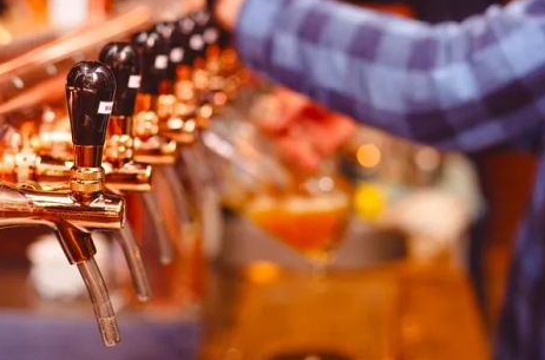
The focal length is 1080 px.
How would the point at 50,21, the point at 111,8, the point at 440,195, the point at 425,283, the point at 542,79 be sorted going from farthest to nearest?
the point at 440,195 → the point at 425,283 → the point at 50,21 → the point at 111,8 → the point at 542,79

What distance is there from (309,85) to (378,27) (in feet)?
0.42

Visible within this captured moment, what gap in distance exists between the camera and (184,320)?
2.17 meters

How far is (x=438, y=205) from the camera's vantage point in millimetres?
3342

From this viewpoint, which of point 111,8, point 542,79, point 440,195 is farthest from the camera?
point 440,195

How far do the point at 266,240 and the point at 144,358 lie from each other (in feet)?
2.88

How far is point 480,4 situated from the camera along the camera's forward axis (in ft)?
17.5

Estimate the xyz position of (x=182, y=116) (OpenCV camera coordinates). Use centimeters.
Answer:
(-10, -7, 125)

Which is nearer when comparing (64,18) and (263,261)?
(64,18)

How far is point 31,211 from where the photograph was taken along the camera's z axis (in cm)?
84

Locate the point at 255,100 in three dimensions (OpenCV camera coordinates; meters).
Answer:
(-0.03, -0.15, 2.09)

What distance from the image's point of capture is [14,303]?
101 inches

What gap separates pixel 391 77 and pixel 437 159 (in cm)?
242

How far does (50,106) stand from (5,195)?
1.04 ft

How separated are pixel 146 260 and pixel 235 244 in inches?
15.0

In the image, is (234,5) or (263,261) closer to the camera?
(234,5)

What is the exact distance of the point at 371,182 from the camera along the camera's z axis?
12.2ft

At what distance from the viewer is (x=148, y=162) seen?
115 cm

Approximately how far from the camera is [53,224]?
2.83ft

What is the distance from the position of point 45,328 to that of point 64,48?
2.74 ft

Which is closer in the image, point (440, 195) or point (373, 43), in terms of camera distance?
point (373, 43)

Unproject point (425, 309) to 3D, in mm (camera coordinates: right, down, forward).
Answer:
(361, 307, 2597)

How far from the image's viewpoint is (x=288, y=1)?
5.19 feet
